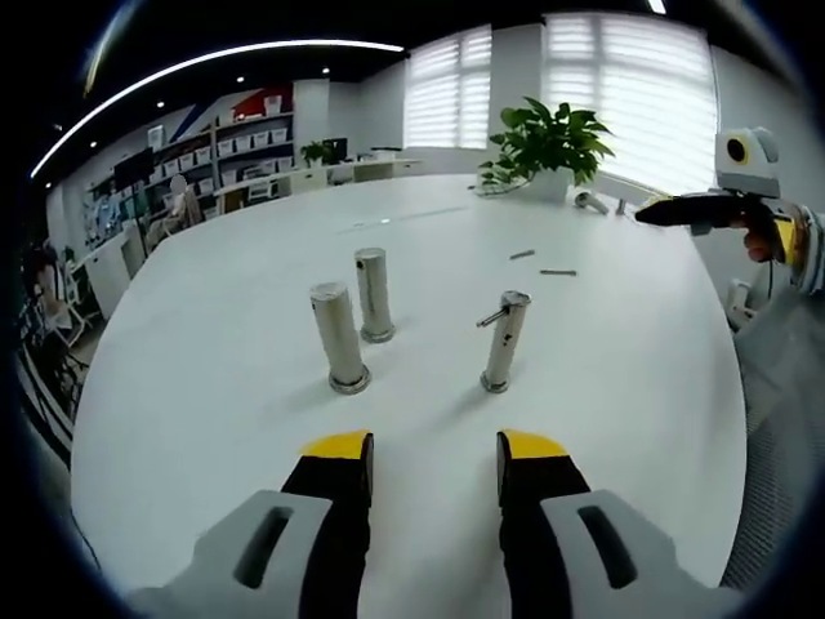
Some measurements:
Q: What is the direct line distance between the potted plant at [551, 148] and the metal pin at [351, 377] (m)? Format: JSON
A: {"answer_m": 0.846}
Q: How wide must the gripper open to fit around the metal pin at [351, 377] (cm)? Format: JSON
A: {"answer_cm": 1.9}
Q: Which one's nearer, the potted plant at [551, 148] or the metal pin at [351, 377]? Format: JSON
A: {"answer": "metal pin"}
